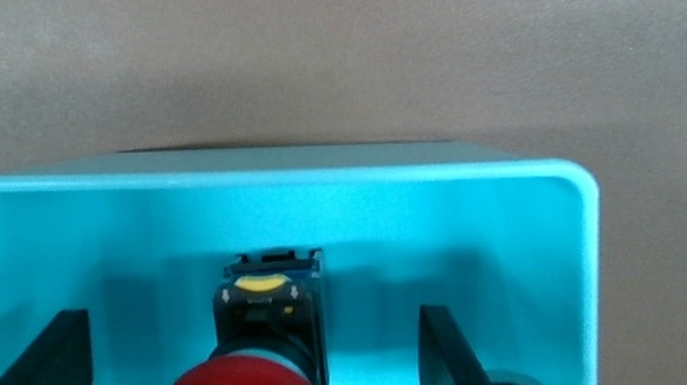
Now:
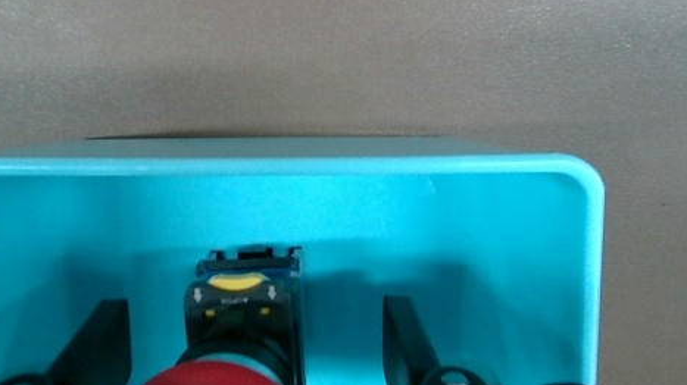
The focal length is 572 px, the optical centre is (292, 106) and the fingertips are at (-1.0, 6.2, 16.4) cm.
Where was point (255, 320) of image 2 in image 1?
[279, 318]
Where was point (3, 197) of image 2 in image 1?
[45, 209]
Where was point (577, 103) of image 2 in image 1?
[583, 106]
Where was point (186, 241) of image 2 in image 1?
[213, 246]
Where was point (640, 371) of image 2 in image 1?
[653, 361]
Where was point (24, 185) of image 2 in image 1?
[63, 199]
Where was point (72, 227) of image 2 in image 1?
[108, 235]
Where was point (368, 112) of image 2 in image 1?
[382, 120]
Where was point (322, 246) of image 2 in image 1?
[341, 247]
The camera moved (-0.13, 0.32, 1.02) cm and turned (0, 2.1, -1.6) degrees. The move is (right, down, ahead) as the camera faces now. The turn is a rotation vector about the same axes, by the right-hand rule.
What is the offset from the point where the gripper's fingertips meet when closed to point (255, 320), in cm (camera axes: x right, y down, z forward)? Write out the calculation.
Same point in image 1: (279, 318)
Lens distortion: small
Corrected for the turn = (279, 318) rotated by (0, -2.1, 1.6) degrees = (252, 318)
Shift in x = 252 - 255 = -3 px, too small to triangulate
Depth ~ 13.4 cm
Right of the camera = (x - centre x) * depth / focal length = (255 - 292) * 13.4 / 572 = -0.9 cm
Down from the camera = (y - centre y) * depth / focal length = (320 - 106) * 13.4 / 572 = 5.0 cm
Offset = (right, down, depth) - fingertips = (-0.9, 5.0, 13.4) - (-1.0, 6.2, 16.4) = (0.1, -1.2, -3.0) cm
Between the fingers? maybe
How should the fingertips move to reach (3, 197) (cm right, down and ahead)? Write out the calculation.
Same point in image 1: (45, 209)
Lens distortion: small
Corrected for the turn = (45, 209) rotated by (0, -2.1, 1.6) degrees = (17, 203)
Shift in x = 17 - 3 = 14 px
Pixels from centre = 17 - 292 = -275 px
Depth = (focal length * move right - pixels from centre * move ahead) / shift = (572 * (-0.13) - (-275) * 1.02) / 14 = (-74.36 - (-280.5)) / 14 = 206.14 / 14 = 14.7 cm
Right of the camera = (x - centre x) * depth / focal length = (3 - 292) * 14.7 / 572 = -7.4 cm
Down from the camera = (y - centre y) * depth / focal length = (197 - 106) * 14.7 / 572 = 2.3 cm
Offset = (right, down, depth) - fingertips = (-7.4, 2.3, 14.7) - (-1.0, 6.2, 16.4) = (-6.4, -3.9, -1.7) cm
Between the fingers? no
